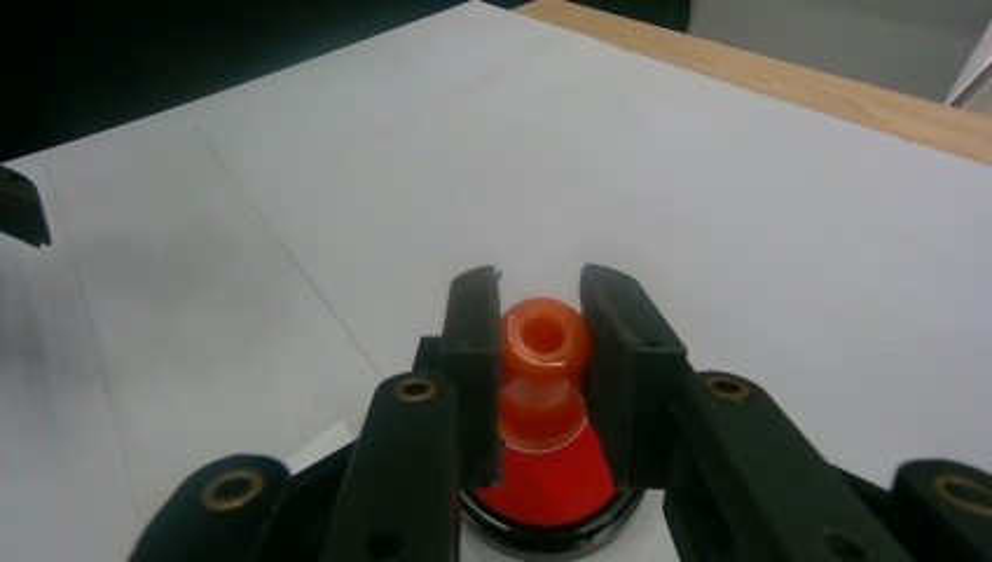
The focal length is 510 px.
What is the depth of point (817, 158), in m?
0.28
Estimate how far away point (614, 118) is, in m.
0.33
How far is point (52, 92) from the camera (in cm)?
37.1
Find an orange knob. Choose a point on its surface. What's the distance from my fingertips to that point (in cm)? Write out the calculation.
Where the fingertips would meet: at (535, 310), depth ≈ 11.2 cm
Orange knob: at (546, 333), depth ≈ 9.5 cm
Forward = object depth − fingertip depth = 9.5 − 11.2 = -1.7 cm
Right of the fingertips ≈ 0.1 cm
Down from the fingertips ≈ 0.3 cm
Distance = √(forward² + right² + down²) = √((-1.7)² + 0.1² + 0.3²) = 1.7 cm
